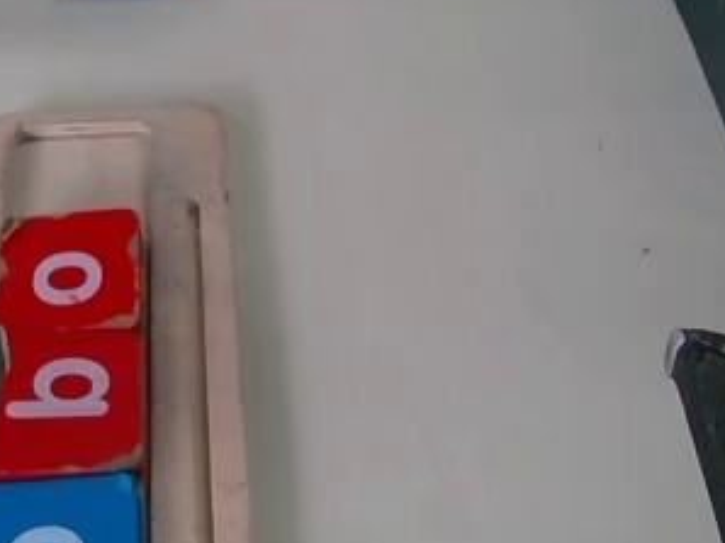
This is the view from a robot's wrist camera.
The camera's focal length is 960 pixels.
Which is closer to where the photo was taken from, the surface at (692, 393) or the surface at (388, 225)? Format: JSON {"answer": "surface at (692, 393)"}
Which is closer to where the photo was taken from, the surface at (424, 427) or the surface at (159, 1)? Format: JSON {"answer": "surface at (424, 427)"}
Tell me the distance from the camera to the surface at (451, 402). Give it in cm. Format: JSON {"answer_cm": 19.8}
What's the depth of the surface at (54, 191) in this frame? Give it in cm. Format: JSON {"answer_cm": 21.4}
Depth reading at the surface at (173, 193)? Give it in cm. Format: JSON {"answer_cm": 21.5}
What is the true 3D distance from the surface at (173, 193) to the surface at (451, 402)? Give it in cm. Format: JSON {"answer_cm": 7.7}
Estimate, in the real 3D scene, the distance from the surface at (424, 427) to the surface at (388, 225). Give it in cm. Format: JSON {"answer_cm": 5.1}
